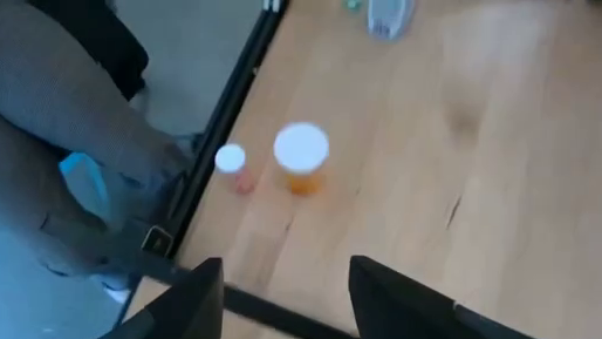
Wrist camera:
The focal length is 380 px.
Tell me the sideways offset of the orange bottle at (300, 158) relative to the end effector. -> Maybe 0.025 m to the right.
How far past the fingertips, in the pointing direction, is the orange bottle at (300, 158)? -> That'd be 0.212 m.
